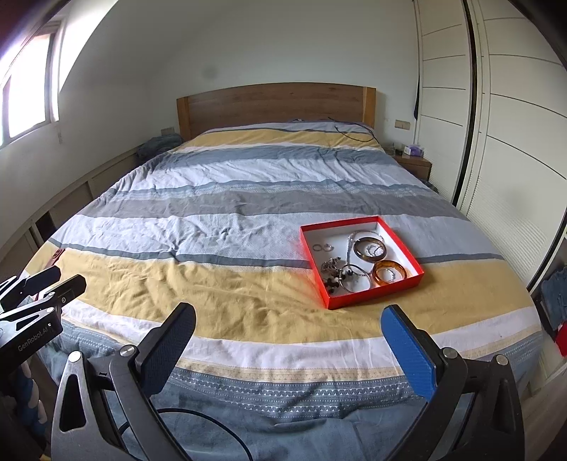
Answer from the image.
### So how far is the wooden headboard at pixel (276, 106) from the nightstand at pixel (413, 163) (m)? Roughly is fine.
Roughly 1.28m.

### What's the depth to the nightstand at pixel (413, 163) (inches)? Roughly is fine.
Close to 62in.

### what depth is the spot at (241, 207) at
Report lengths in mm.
It's 632mm away.

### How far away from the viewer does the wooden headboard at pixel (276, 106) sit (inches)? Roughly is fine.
I'd say 65in.

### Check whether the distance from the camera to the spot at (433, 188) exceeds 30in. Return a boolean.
true

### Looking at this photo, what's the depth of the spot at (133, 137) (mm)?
Approximately 1556mm.

